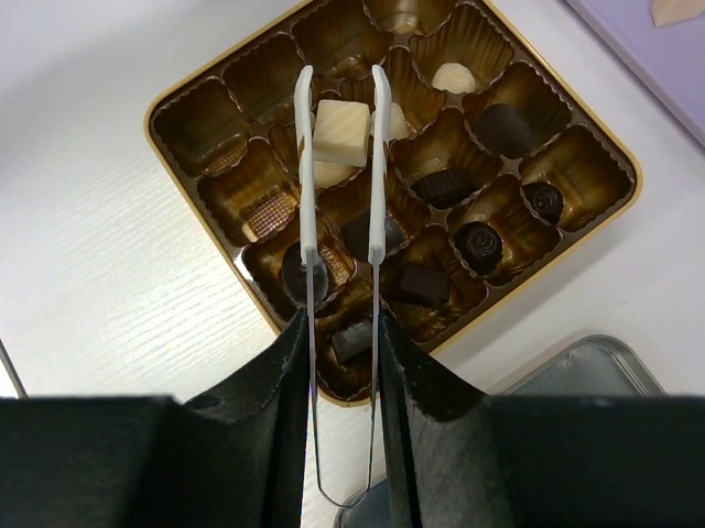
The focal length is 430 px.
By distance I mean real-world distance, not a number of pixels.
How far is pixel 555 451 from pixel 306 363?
0.290 ft

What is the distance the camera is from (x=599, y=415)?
0.034 metres

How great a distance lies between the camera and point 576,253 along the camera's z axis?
0.244m

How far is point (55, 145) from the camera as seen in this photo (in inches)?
10.75

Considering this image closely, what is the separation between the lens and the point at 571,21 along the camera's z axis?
0.272m

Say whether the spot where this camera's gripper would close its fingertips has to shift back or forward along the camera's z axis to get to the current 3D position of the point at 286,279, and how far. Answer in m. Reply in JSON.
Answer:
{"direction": "forward", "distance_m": 0.066}

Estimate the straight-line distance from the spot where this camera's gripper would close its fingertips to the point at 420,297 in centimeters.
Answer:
7.7

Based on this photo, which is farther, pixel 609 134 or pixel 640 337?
pixel 640 337

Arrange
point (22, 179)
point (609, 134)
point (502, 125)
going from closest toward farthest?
1. point (609, 134)
2. point (502, 125)
3. point (22, 179)

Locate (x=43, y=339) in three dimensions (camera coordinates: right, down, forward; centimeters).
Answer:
(-18.0, 4.4, 24.9)

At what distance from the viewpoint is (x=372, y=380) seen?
187 millimetres

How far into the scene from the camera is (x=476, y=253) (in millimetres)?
220

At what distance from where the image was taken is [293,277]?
0.706ft

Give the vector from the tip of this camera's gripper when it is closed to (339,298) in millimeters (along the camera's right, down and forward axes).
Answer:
(-3, -5, 51)

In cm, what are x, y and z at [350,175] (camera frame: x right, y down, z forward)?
(0.0, -4.5, 21.5)

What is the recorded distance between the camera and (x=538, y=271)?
187 mm

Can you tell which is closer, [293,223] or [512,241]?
[293,223]

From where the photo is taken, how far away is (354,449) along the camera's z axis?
0.229 meters

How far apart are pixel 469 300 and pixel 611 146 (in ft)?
0.324

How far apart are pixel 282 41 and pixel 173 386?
197mm

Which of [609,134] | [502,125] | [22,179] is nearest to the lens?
[609,134]

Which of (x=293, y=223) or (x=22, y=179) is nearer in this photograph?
(x=293, y=223)

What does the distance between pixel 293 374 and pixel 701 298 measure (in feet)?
0.822

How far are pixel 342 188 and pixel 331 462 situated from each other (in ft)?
0.472

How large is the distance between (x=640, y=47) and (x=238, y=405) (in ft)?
1.039

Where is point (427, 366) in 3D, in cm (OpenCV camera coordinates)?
(1.8, 2.4, 9.9)

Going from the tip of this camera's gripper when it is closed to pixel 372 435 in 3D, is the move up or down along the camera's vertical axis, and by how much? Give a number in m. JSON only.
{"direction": "down", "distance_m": 0.069}
